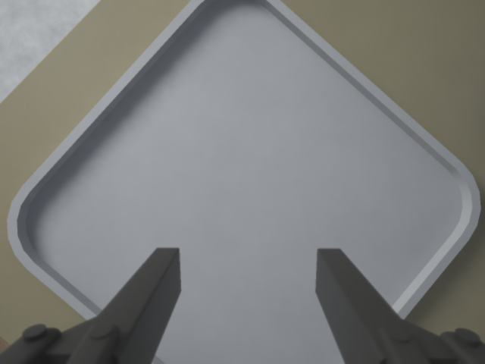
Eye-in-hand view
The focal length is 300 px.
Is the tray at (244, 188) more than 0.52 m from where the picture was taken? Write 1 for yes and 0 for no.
0
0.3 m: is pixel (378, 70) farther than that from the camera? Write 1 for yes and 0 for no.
0
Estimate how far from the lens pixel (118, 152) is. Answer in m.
0.234
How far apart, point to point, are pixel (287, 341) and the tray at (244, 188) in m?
0.124
